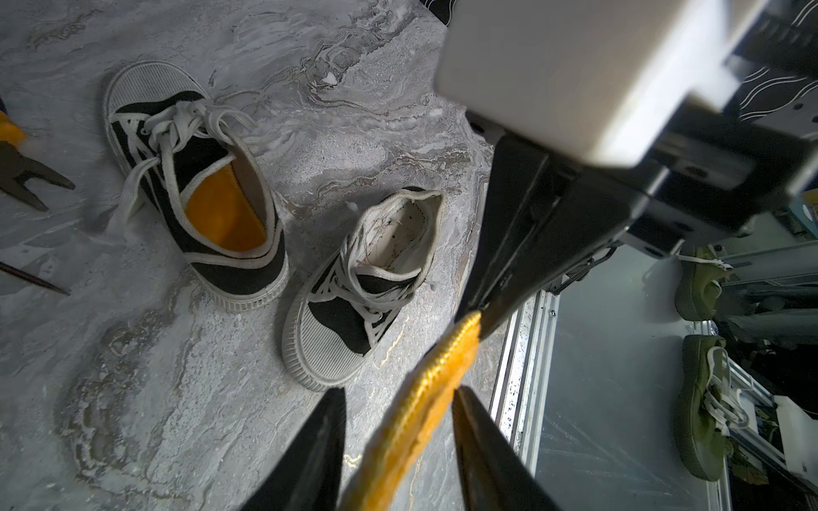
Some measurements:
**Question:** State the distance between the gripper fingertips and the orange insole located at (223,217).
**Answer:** ~24.7 cm

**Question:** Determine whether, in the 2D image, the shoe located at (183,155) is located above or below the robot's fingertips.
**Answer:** above

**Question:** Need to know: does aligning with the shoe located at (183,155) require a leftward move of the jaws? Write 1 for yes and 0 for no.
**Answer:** 1

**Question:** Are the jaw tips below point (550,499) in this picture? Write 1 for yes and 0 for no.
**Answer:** 0

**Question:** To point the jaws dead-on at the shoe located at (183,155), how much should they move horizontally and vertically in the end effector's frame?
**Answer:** left 18.2 cm, up 4.1 cm

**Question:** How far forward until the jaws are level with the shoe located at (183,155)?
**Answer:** ~18.1 cm

